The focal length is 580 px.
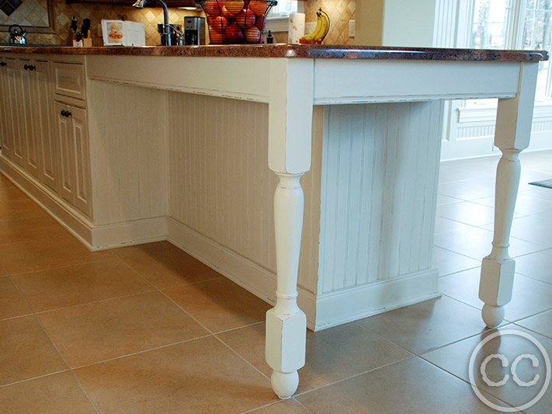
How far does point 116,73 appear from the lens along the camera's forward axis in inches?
97.2

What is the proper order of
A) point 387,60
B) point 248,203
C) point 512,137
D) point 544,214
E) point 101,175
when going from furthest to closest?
point 544,214 > point 101,175 > point 248,203 > point 512,137 > point 387,60

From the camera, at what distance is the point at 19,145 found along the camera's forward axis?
430 centimetres

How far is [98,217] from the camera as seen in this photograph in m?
2.96

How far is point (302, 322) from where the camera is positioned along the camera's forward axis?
65.0 inches

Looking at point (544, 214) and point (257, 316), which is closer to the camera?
point (257, 316)

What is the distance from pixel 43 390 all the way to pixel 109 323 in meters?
0.46

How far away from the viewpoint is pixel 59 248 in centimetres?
295

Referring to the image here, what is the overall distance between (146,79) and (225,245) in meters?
0.85

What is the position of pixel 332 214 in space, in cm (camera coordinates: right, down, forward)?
(20, 3, 208)

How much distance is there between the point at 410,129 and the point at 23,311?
162 centimetres

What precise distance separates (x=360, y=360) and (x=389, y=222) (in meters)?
0.59

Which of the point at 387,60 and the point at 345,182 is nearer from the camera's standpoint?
the point at 387,60

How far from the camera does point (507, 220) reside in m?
2.04

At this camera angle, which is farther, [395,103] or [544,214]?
[544,214]

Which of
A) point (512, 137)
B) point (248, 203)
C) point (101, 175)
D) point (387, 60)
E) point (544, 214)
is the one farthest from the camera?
point (544, 214)

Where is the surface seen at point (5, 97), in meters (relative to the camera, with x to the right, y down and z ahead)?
(-2.12, -0.86, 4.53)

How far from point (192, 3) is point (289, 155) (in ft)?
16.3

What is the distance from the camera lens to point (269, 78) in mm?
1474

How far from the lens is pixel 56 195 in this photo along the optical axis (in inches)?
138

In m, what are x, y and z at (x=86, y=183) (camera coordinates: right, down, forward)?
(-0.98, -0.12, 2.99)

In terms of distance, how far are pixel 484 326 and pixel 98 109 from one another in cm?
203

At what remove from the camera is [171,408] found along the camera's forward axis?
1602 millimetres
